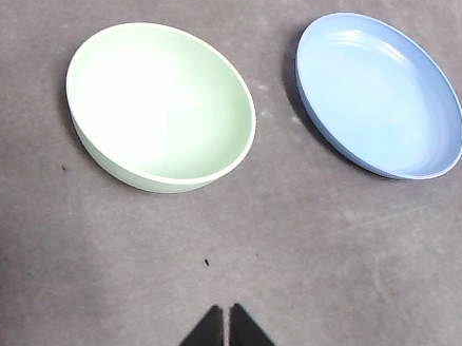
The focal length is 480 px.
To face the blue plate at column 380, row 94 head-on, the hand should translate 16.2 centimeters to the right and 0.1 centimeters up.
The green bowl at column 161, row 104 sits 29.6 centimeters from the gripper's fingertips.
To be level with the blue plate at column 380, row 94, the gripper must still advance 41.7 centimeters.
